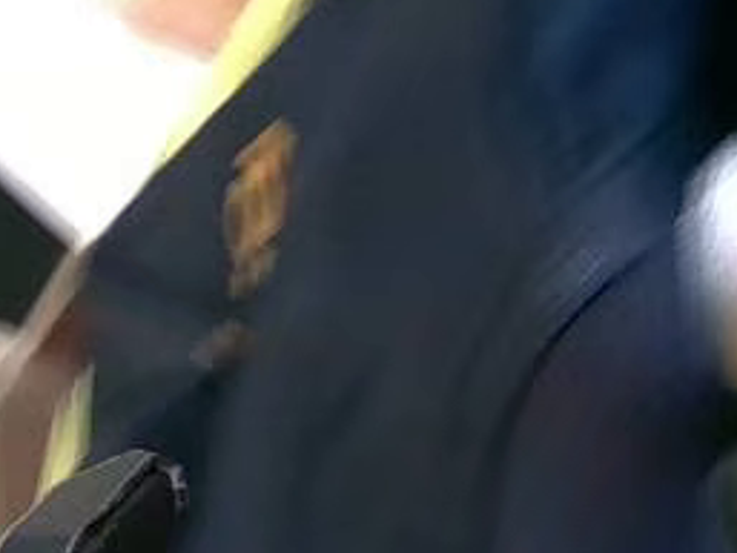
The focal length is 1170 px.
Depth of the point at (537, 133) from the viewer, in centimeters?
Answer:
14.6 centimeters
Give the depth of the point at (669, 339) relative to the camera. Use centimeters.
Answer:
12.1 centimeters
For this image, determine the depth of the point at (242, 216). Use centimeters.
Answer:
27.1 centimeters
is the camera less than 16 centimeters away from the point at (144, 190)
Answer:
no
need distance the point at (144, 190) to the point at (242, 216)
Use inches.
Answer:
2.5 inches
